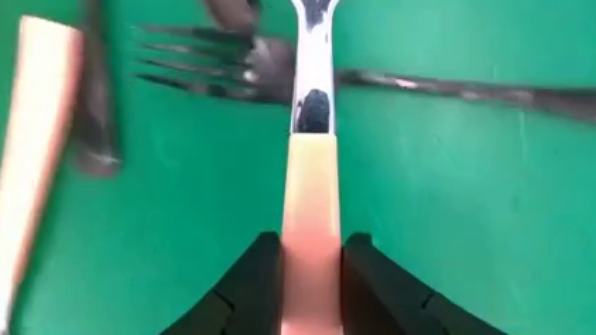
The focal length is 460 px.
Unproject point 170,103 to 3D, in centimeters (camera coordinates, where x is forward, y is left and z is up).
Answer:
(18.2, 5.2, 2.5)

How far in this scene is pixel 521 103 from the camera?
172 mm

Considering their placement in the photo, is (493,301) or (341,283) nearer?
(341,283)

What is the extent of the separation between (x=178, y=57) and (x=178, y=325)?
137 mm

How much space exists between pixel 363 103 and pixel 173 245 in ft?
0.31

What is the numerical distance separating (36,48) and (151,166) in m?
0.07

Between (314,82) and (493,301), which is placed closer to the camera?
(314,82)

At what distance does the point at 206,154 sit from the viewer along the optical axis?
182 mm

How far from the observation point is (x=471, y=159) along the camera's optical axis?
175 mm

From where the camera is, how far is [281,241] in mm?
100

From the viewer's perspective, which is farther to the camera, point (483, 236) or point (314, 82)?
point (483, 236)

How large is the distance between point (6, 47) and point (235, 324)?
182 millimetres

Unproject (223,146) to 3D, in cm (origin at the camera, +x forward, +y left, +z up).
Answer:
(18.1, 3.0, 0.8)

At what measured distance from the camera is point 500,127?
0.17m

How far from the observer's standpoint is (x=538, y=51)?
0.17 meters

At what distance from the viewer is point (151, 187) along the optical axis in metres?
0.18

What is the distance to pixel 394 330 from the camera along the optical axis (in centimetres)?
6.7

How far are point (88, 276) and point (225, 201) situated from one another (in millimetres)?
69

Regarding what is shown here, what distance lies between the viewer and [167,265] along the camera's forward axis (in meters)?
0.19

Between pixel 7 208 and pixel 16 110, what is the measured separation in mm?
42

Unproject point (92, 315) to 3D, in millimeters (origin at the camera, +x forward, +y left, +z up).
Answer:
(190, 89, -64)
